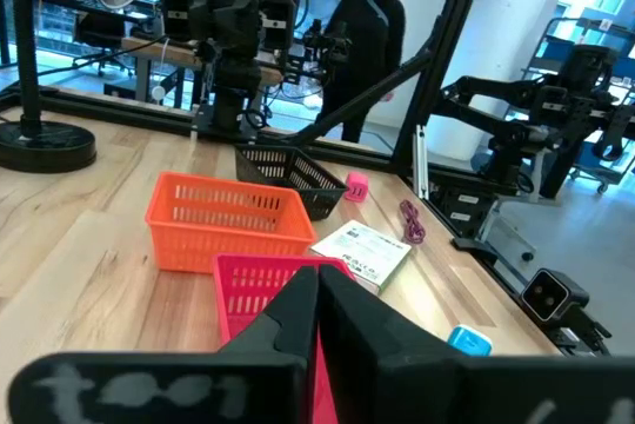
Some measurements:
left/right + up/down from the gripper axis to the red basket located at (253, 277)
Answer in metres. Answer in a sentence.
To line the gripper up with the red basket located at (253, 277) in its own frame, it should move 0.038 m left and 0.100 m down.
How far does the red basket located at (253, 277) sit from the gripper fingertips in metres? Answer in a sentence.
The red basket located at (253, 277) is located 0.212 m from the end effector's fingertips.
